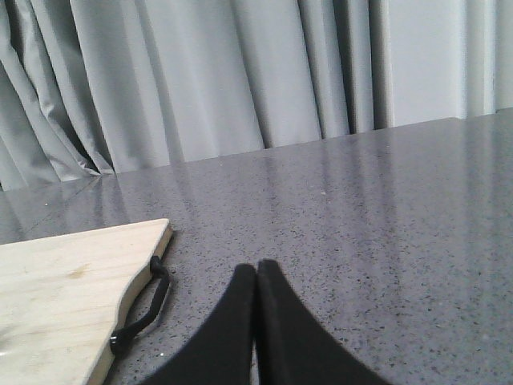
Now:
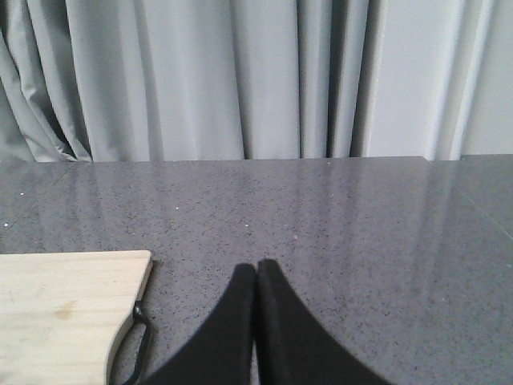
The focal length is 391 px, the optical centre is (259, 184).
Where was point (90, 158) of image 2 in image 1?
[112, 170]
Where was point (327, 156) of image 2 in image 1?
[351, 132]
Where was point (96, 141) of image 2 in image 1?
[116, 151]
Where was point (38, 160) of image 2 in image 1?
[63, 179]
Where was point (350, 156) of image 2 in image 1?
[375, 128]
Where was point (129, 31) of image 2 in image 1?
[136, 37]
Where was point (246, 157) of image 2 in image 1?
[266, 146]
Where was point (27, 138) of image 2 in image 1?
[51, 159]
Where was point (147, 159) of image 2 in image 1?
[167, 162]
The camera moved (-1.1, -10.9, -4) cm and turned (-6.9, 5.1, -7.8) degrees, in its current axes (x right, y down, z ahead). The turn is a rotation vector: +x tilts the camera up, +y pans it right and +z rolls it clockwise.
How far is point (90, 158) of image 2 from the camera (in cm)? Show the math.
Same point in image 1: (112, 170)
Lens distortion: small
Corrected for the turn = (112, 170) rotated by (6.9, -5.1, 7.8) degrees = (75, 98)
Disparity in y = 98 - 158 = -60 px
Pixels from centre = 98 - 184 = -86 px
Depth = (focal length × move down - pixels from centre × move ahead) / disparity = (391 × (-10.9) - (-86) × (-4)) / (-60) = (-4261.9 - 344) / (-60) = -4605.9 / (-60) = 76.8 cm
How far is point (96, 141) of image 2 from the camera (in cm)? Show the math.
Same point in image 1: (116, 151)
Lens distortion: small
Corrected for the turn = (116, 151) rotated by (6.9, -5.1, 7.8) degrees = (81, 78)
Disparity in y = 78 - 141 = -63 px
Pixels from centre = 78 - 184 = -106 px
Depth = (focal length × move down - pixels from centre × move ahead) / disparity = (391 × (-10.9) - (-106) × (-4)) / (-63) = (-4261.9 - 424) / (-63) = -4685.9 / (-63) = 74.4 cm
